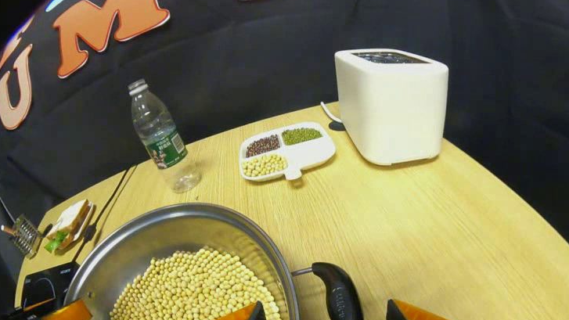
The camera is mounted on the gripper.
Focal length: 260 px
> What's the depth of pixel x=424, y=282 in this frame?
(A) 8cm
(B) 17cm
B
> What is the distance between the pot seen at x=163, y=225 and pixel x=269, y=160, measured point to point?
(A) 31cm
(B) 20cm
B
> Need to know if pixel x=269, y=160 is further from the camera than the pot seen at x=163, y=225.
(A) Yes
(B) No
A
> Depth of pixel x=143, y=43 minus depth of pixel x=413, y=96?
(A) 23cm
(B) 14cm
A
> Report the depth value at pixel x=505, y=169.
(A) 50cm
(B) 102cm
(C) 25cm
A
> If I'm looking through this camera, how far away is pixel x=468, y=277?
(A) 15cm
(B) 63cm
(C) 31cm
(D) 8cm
A
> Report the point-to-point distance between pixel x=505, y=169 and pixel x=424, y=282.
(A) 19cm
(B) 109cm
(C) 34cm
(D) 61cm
D
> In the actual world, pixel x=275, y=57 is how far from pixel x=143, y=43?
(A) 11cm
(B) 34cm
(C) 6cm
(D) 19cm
B
